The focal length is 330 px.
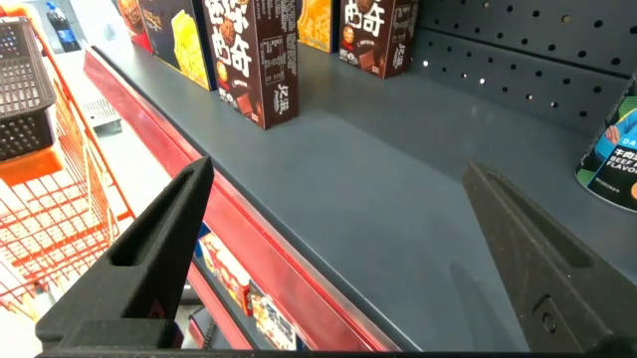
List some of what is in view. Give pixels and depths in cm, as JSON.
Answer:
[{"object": "blue-green cup", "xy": [612, 150], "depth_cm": 23.5}]

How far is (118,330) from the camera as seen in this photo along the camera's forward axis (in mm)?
60

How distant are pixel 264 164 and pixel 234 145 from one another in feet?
0.139

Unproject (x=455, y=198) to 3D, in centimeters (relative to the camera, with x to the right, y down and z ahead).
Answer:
(10.6, 1.5, 25.1)

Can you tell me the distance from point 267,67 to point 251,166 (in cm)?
9.2

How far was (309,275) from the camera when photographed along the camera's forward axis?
20.9 centimetres

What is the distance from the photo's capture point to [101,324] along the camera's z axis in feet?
0.201

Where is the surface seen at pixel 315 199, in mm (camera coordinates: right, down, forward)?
(-2, 16, 253)

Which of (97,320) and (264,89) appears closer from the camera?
(97,320)

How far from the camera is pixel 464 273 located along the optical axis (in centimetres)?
20.3

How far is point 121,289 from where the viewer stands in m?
0.069

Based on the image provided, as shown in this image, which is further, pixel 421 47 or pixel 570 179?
pixel 421 47

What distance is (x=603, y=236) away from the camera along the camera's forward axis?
22.3 cm

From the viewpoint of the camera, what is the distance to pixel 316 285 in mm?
202

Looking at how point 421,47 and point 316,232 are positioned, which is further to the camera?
point 421,47

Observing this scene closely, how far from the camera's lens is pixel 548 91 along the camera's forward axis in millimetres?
346

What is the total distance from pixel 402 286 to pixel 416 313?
17 mm

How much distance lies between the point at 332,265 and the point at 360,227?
38 mm
